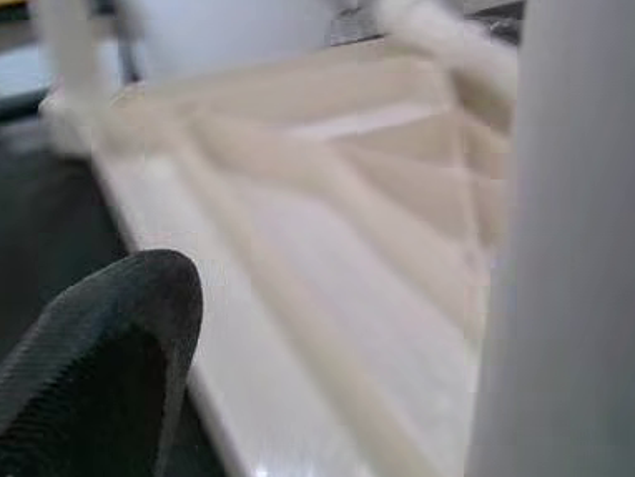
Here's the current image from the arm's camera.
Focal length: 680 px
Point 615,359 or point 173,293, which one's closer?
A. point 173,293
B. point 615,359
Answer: B
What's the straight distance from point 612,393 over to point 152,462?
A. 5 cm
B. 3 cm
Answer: A
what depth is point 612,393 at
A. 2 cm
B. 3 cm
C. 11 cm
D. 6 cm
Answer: D
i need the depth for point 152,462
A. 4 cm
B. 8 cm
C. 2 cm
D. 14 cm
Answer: B
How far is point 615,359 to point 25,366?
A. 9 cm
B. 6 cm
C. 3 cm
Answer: B
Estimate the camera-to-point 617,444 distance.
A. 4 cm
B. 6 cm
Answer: B
